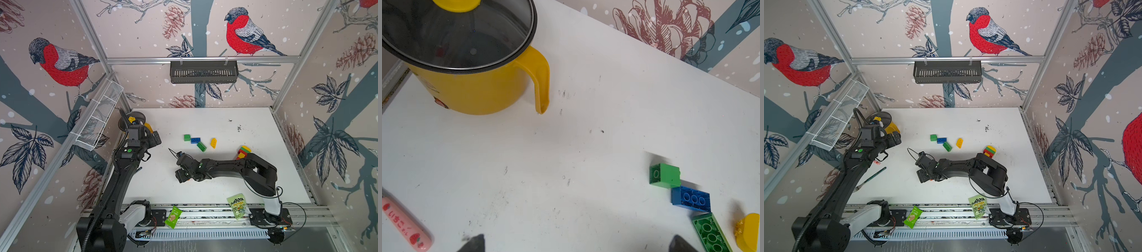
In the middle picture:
the pink-handled spoon located at [402, 226] or the loose bricks located at [691, 199] closer to fingers
Answer:
The pink-handled spoon — that one's closer.
